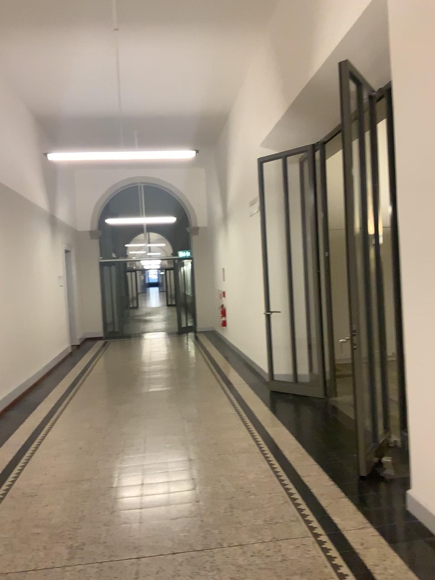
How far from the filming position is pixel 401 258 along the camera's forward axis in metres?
3.01

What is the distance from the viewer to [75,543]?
9.43 feet

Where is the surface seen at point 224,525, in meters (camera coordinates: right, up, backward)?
(0.05, -1.50, -2.99)

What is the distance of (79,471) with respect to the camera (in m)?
3.98

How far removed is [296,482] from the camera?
11.6ft

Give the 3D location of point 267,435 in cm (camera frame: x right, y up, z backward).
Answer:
(48, -143, -457)

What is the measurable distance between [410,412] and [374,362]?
0.92 metres

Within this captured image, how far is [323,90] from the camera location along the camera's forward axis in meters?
4.62

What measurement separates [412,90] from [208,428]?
3529mm

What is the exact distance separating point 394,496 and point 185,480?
1.49 m

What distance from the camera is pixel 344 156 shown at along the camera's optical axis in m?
3.52

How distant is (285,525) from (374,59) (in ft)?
11.5

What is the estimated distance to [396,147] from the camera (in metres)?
2.93

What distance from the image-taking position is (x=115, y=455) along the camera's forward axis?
169 inches

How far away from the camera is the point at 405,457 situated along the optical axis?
3137 mm

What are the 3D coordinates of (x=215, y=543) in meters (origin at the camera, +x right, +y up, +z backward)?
(-0.01, -1.51, -2.80)

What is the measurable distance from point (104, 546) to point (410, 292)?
2.38m
